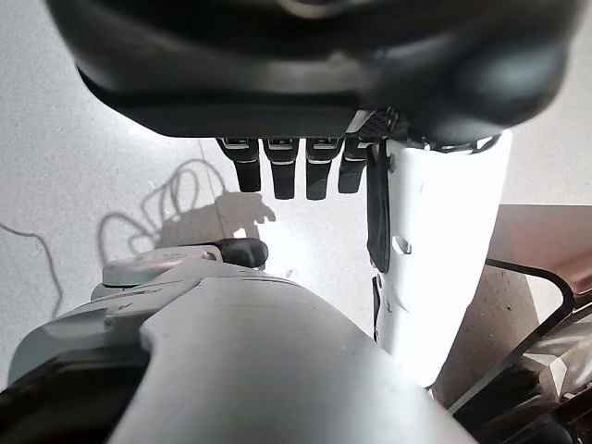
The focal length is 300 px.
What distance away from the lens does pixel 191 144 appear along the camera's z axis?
56.0 centimetres

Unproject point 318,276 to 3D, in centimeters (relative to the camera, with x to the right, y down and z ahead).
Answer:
(2.8, 11.3, 57.2)

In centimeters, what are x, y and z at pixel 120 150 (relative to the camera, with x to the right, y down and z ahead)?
(-32.7, -11.9, 53.7)

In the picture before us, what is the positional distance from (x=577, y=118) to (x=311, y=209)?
684 mm

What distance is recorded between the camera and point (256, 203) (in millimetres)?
570

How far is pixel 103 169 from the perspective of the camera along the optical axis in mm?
529

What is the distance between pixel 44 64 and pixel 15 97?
0.251ft

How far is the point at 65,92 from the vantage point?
0.529 metres

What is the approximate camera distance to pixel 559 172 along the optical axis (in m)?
0.695

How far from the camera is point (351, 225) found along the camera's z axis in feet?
1.947

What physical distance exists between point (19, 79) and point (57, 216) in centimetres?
25.1

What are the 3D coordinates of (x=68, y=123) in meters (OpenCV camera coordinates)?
(-0.412, -0.164, 0.525)

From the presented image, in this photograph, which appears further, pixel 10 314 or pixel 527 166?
pixel 527 166

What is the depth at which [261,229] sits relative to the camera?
0.565 m

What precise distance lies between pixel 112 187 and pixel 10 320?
274 millimetres

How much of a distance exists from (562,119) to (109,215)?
0.992 meters

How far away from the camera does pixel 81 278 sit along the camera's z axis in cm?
51.3

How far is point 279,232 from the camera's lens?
56.9 cm

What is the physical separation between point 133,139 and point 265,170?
0.789 ft
